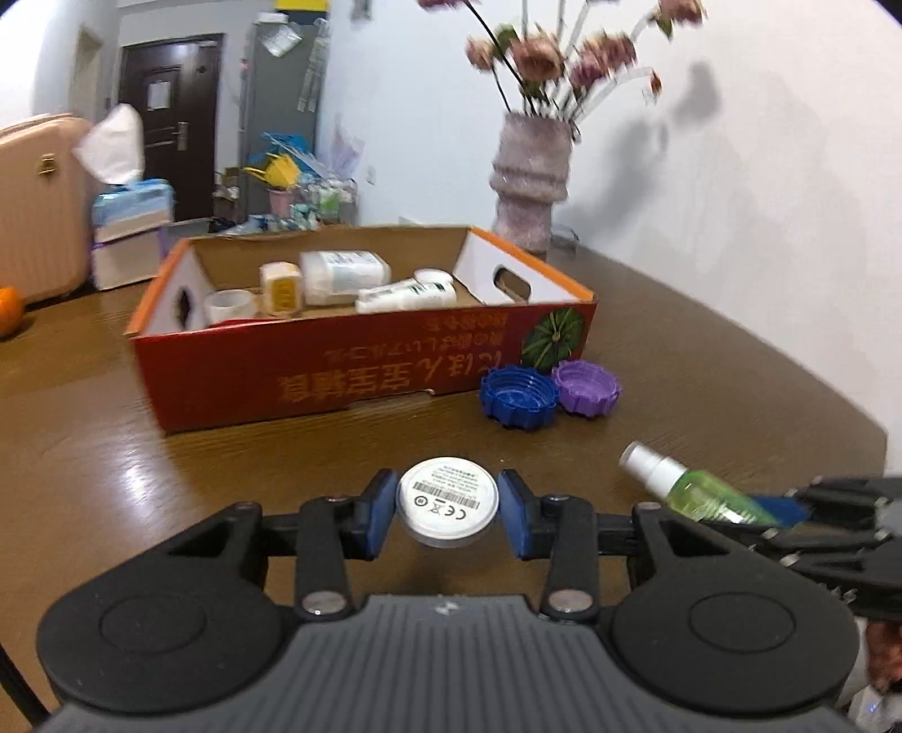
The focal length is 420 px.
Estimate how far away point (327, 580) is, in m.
0.066
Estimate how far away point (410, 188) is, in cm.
149.3
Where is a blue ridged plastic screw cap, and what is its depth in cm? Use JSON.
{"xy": [514, 395], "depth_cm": 28.1}
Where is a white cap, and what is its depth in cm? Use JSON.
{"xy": [659, 472], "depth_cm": 21.8}
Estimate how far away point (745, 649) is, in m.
0.039
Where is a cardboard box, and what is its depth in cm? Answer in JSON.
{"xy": [324, 360], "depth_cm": 24.1}
